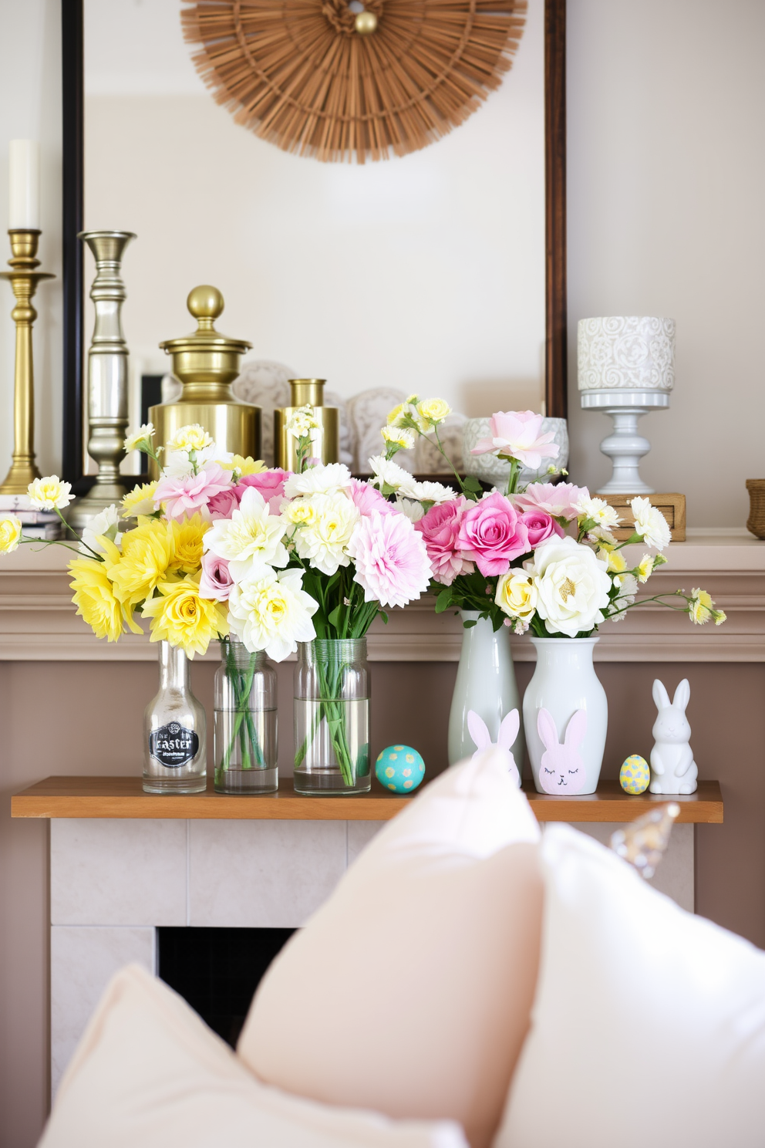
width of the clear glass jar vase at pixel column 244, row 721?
7.2 centimetres.
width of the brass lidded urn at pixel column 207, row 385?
11.7 centimetres.
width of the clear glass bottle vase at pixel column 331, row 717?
8.6 centimetres.
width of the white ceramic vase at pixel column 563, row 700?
9.7 centimetres.
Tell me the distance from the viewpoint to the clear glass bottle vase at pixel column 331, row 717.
191.3 centimetres.
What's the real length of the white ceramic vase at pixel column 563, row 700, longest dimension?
18.1 centimetres.
